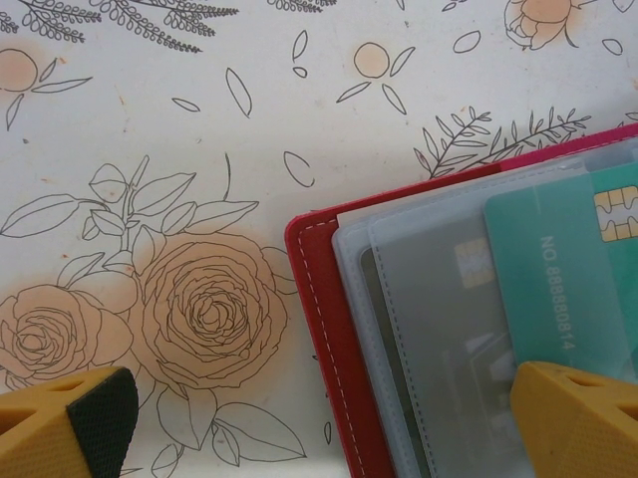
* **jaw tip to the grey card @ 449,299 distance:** 3.6 centimeters.
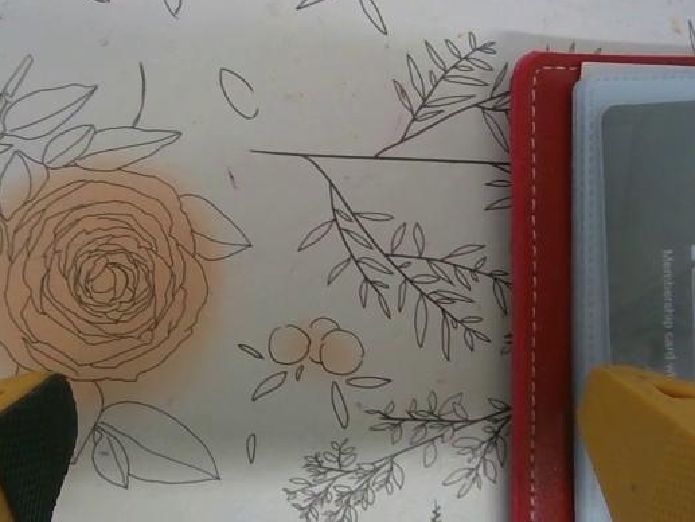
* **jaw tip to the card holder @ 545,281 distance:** 4.5 centimeters.
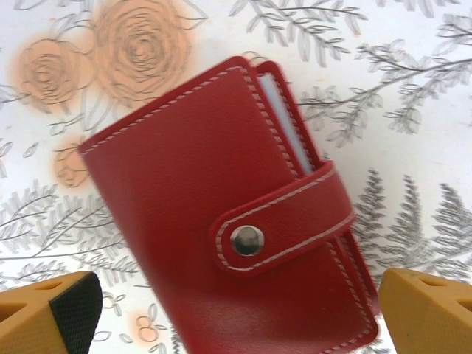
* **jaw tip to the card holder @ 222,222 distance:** 2.2 centimeters.
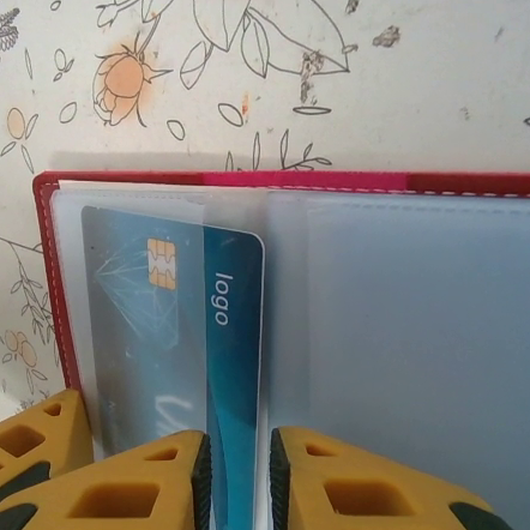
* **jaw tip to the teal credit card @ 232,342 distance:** 2.3 centimeters.
